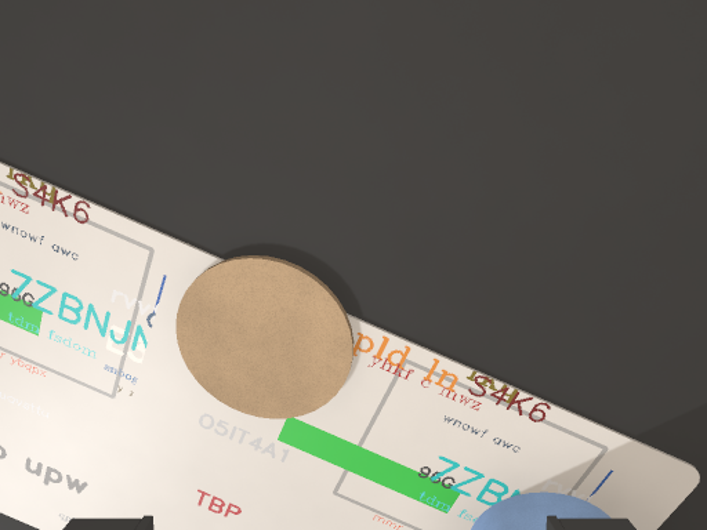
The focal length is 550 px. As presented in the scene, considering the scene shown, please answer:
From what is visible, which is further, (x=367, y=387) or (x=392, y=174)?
(x=367, y=387)

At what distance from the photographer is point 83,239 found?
0.898ft

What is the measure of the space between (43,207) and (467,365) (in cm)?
22.1

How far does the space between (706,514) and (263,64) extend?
306 millimetres

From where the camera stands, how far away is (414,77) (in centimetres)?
22.4

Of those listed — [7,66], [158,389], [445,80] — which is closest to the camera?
[445,80]

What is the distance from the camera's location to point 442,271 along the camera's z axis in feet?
0.830

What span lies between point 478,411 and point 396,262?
0.290 ft

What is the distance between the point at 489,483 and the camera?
0.291 m

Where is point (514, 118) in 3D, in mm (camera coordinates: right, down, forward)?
(65, -60, 224)

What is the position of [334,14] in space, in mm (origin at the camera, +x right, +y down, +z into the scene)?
(-7, -100, 219)

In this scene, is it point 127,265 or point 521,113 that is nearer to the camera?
point 521,113

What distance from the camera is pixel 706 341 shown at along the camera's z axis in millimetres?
246

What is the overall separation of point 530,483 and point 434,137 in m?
0.186

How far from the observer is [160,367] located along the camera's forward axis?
0.971 feet

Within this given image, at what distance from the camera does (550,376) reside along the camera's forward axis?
0.867 ft

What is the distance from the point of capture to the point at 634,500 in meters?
0.281

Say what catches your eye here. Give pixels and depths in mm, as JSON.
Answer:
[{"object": "coaster", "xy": [265, 337], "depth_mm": 274}]
